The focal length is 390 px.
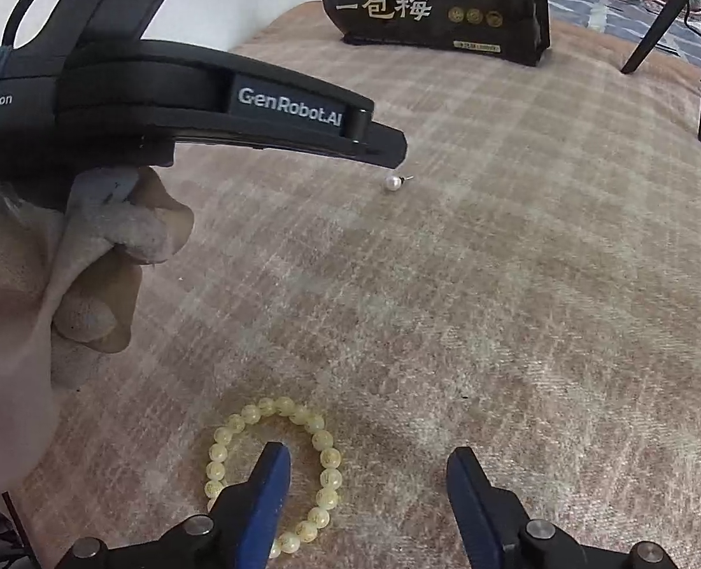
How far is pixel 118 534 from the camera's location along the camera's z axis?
0.410 ft

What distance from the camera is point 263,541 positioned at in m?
0.07

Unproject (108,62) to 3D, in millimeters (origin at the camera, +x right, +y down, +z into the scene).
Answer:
(-48, -47, 58)

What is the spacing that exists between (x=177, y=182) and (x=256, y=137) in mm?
214

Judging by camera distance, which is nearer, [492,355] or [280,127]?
[280,127]

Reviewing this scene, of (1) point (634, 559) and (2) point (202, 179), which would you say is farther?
(2) point (202, 179)

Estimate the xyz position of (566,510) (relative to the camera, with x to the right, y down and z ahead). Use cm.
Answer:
(7.3, 7.2, 9.9)

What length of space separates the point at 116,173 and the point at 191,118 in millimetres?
47

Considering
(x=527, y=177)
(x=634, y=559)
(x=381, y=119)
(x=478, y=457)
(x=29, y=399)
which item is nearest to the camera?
(x=634, y=559)

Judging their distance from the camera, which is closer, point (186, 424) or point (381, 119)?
point (186, 424)

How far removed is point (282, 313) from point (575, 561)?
0.15 meters

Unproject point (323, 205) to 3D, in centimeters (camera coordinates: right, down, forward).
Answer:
(-1.5, -4.4, 21.4)

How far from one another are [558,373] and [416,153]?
15.4cm

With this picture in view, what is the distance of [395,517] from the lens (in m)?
0.11

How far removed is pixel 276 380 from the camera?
0.16m

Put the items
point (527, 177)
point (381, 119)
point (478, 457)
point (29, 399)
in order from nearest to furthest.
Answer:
point (29, 399)
point (478, 457)
point (527, 177)
point (381, 119)

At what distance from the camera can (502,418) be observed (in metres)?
0.12

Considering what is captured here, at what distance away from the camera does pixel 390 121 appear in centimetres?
25.8

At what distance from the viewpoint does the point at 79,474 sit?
147 millimetres

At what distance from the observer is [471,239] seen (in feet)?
0.58

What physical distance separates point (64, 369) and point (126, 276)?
3.8cm

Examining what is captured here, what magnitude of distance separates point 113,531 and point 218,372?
9.3 cm

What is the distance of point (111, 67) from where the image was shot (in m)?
0.06
